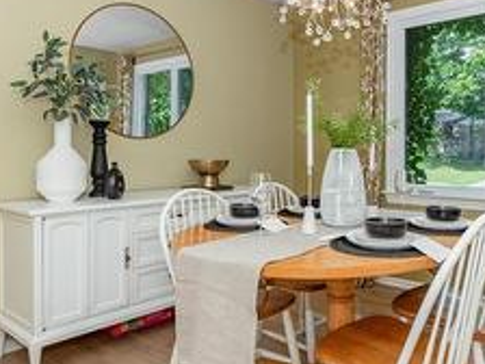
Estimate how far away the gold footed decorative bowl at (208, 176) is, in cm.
347.9
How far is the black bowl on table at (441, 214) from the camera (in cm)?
211.9
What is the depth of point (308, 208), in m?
1.984
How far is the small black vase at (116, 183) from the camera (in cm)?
275.8
